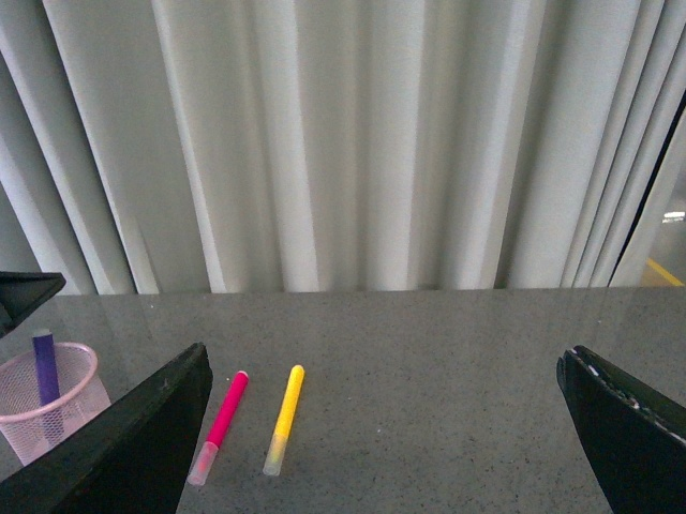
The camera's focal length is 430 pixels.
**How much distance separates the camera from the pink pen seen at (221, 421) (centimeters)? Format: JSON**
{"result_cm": 42.6}

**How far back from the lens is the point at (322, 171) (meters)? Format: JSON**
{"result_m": 0.585}

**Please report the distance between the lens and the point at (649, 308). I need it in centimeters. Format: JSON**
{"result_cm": 59.4}

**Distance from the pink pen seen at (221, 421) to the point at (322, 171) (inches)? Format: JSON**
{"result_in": 13.3}

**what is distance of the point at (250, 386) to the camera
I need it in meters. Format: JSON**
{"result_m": 0.487}

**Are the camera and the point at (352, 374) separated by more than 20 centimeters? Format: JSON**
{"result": true}

